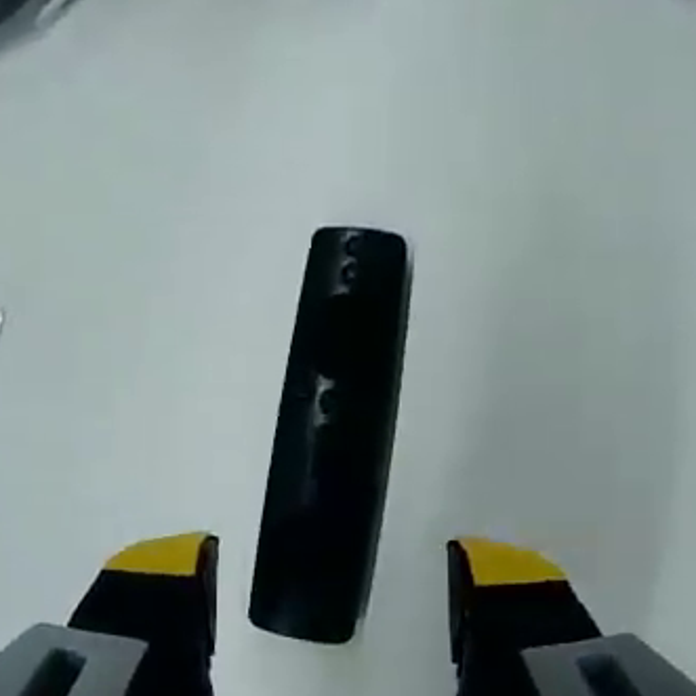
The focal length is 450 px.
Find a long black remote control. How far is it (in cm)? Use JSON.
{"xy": [329, 430], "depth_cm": 14.2}
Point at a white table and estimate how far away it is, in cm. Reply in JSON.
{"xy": [589, 305], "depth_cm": 16.0}
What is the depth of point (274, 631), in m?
0.121
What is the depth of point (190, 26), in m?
0.242
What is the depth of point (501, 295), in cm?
16.5
